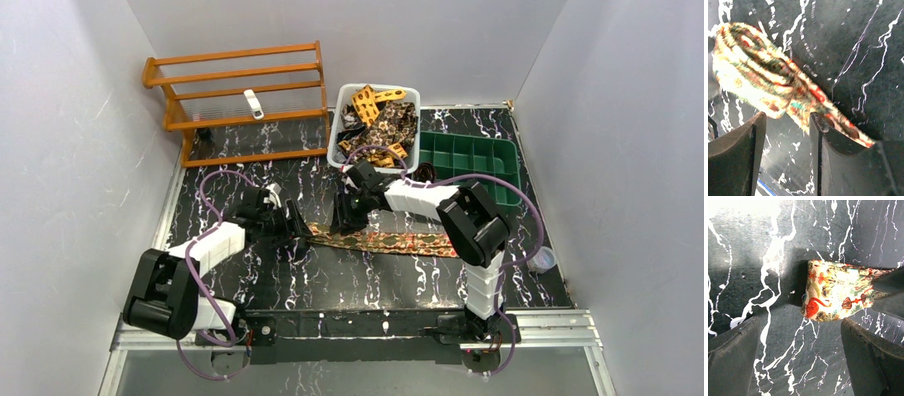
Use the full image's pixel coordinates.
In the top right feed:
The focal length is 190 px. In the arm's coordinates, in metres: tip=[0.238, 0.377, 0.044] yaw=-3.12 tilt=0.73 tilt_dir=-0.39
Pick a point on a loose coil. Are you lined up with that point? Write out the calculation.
Loose coil: pixel (751, 70)
Spot straight below the gripper: (799, 106)
Offset right in the picture ≈ -0.026 m
Offset up in the picture ≈ 0.035 m
Picture right, in the arm's axes = (cos(yaw), sin(yaw)) = (cos(-3.12), sin(-3.12)) = (-1.000, -0.022)
Picture up, in the arm's axes = (-sin(yaw), cos(yaw)) = (0.022, -1.000)
Move = offset right × picture right + offset up × picture up = -0.026 × (-1.000, -0.022) + 0.035 × (0.022, -1.000) = (0.027, -0.034) m
Goal = tip + move = (0.238, 0.377) + (0.027, -0.034) = (0.265, 0.343) m
Length of the move = √(0.027² + (-0.034)²) = 0.043 m
Lined up (within 0.02 m)? 0.043 ≥ 0.02, so no
